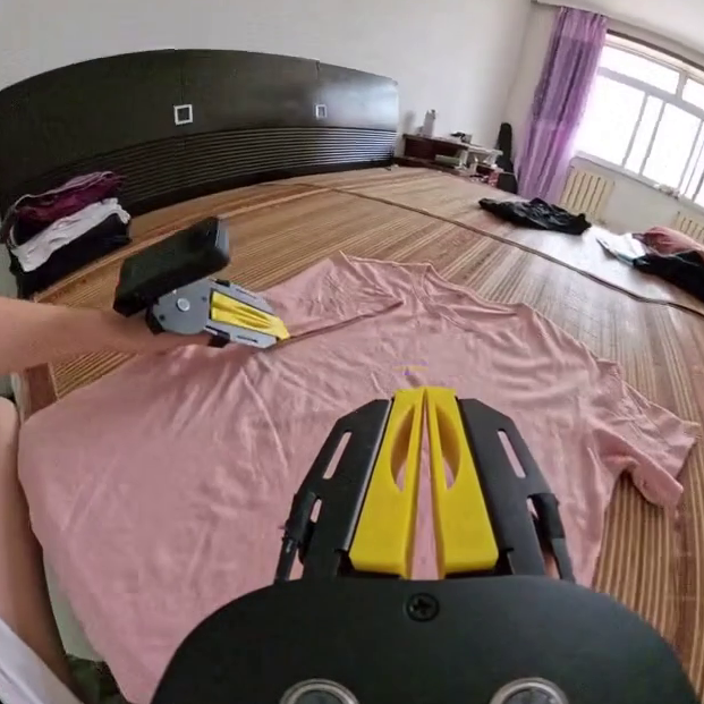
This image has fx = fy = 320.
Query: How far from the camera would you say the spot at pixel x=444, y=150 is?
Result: Roughly 190.0 cm from the viewpoint.
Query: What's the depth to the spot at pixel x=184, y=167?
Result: Depth: 108.0 cm.
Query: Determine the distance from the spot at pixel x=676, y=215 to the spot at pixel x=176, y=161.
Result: The distance is about 472.0 cm.
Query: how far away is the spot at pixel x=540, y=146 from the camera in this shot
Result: 284.9 cm or so.
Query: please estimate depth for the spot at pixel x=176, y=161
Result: About 104.8 cm from the camera.
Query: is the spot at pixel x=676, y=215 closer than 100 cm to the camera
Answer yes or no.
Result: No
